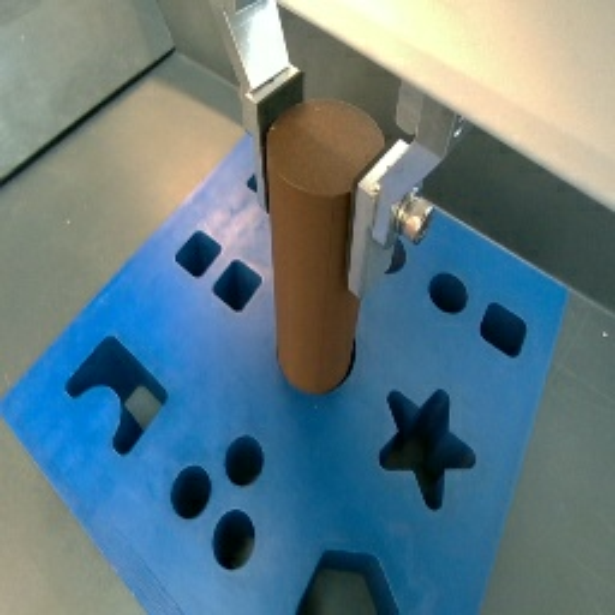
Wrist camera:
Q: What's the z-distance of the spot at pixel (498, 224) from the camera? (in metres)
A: about 0.292 m
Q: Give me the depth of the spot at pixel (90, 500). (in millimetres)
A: about 172 mm
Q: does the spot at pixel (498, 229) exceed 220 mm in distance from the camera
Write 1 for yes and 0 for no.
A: 1
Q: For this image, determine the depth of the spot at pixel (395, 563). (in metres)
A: about 0.160 m
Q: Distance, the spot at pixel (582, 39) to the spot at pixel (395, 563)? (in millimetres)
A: about 152 mm
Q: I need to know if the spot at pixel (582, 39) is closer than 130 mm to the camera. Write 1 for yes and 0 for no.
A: 1
